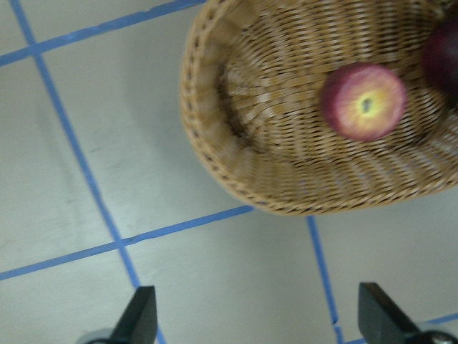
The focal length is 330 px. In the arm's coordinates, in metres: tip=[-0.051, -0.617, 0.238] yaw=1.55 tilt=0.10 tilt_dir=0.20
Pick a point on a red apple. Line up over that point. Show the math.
Red apple: at (363, 104)
Going straight down, the gripper lands at: (238, 195)
Offset right in the picture ~ 0.111 m
Offset up in the picture ~ 0.084 m
Picture right, in the arm's axes = (cos(yaw), sin(yaw)) = (cos(1.55), sin(1.55)) = (0.021, 1.000)
Picture up, in the arm's axes = (-sin(yaw), cos(yaw)) = (-1.000, 0.021)
Move = offset right * picture right + offset up * picture up = 0.111 * (0.021, 1.000) + 0.084 * (-1.000, 0.021) = (-0.082, 0.113) m
Goal = tip + move = (-0.051, -0.617) + (-0.082, 0.113) = (-0.133, -0.504) m
Length of the move = sqrt((-0.082)**2 + 0.113**2) = 0.140 m
Lined up before moving (within 0.02 m)? 0.140 >= 0.02, so no
